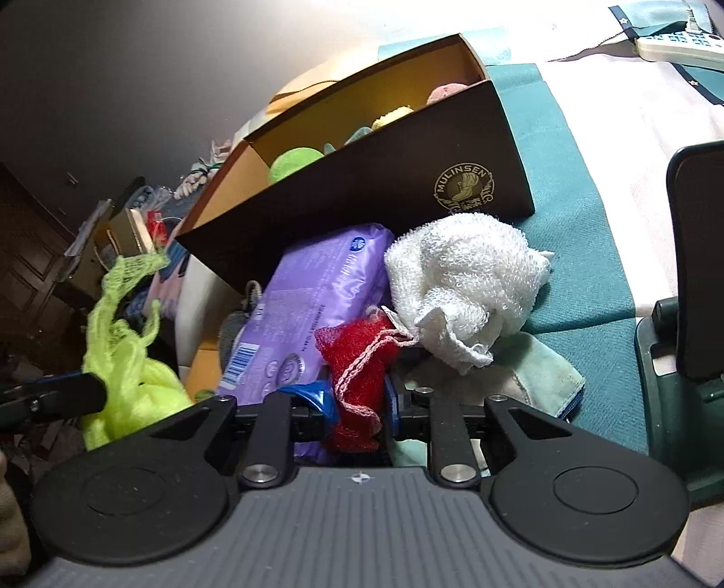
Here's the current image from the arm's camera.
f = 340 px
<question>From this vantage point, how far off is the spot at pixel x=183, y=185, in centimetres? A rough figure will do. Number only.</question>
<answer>81</answer>
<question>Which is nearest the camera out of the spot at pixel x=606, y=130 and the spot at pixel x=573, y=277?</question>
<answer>spot at pixel x=573, y=277</answer>
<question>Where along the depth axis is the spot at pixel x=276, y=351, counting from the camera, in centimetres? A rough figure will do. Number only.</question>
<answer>20</answer>
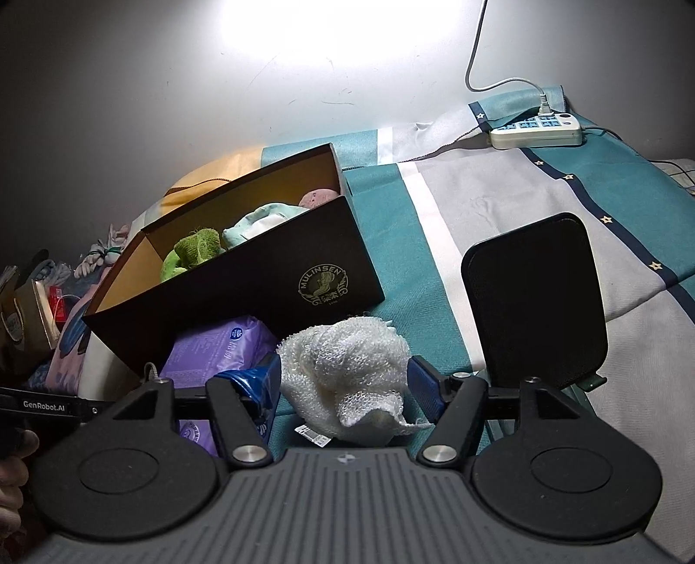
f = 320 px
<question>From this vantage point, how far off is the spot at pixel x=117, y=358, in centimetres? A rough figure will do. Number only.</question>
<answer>40</answer>
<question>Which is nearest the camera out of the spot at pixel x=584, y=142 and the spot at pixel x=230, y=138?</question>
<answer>spot at pixel x=584, y=142</answer>
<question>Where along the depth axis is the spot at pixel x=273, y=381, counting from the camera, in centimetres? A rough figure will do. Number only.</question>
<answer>11</answer>
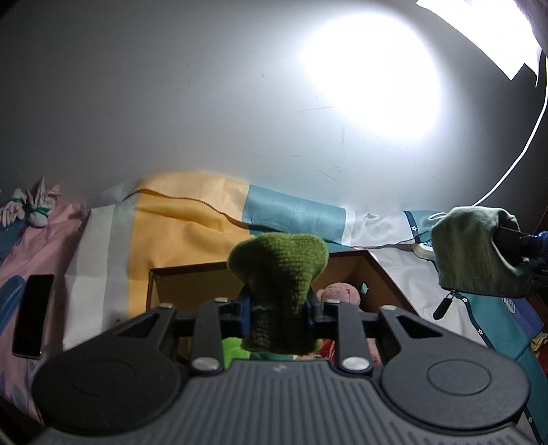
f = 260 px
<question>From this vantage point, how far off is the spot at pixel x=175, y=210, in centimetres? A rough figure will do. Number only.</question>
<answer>43</answer>
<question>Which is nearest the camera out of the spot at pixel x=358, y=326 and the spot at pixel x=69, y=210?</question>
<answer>spot at pixel x=358, y=326</answer>
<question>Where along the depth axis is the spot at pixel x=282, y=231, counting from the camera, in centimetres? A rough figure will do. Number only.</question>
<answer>53</answer>
